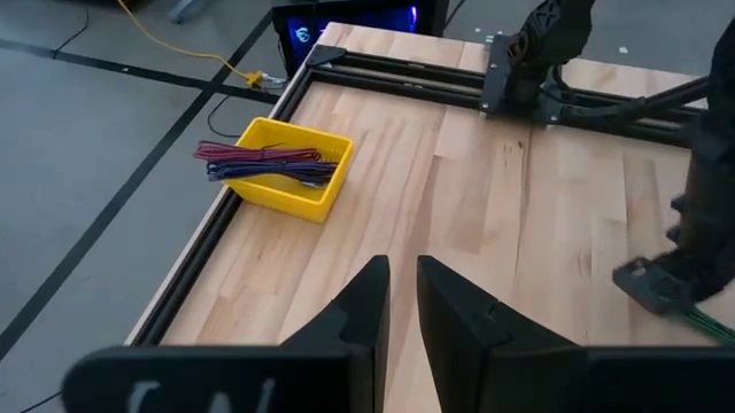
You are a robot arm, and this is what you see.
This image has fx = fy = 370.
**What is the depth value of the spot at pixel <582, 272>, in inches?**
18.4 in

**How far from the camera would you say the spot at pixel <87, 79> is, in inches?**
80.5 in

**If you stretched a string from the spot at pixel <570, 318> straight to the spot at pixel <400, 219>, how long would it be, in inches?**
9.4 in

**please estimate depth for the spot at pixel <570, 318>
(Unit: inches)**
17.2 in

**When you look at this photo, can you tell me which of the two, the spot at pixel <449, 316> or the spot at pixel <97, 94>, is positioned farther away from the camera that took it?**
the spot at pixel <97, 94>

